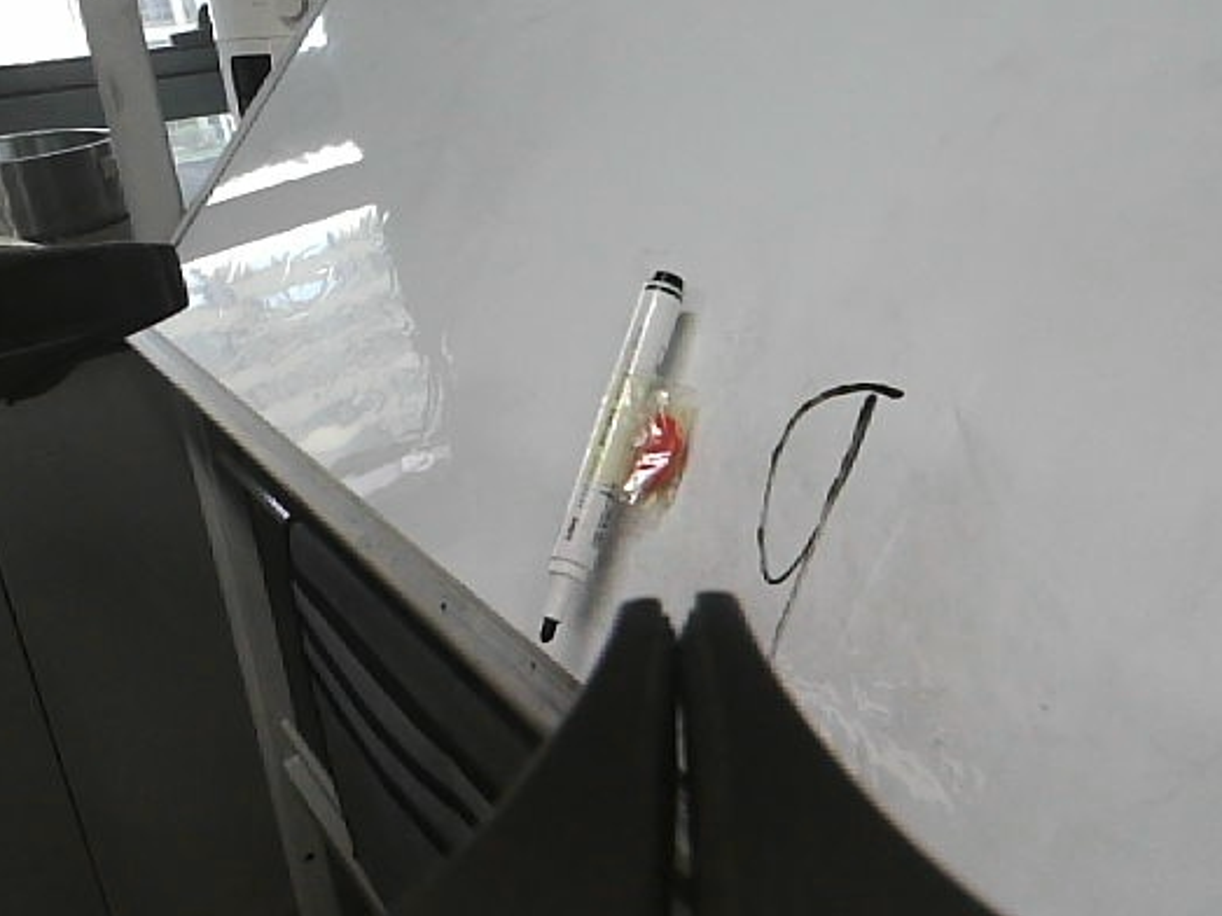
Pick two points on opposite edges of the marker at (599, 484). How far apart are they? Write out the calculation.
Real span: about 13.6 cm
Edges: (550, 638), (668, 271)
Span in pixels = sqrt((668 - 550)^2 + (638 - 271)^2) = 386 px
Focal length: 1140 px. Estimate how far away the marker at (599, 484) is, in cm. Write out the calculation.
Distance from the camera = focal length * real span / span in pixels = 1140 * 13.6 / 386 = 40.2 cm
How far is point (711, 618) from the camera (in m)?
0.11
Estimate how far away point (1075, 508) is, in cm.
29.2
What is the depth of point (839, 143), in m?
0.41
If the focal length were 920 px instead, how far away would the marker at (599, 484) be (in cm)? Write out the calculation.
Distance from the camera = focal length * real span / span in pixels = 920 * 13.6 / 386 = 32.4 cm
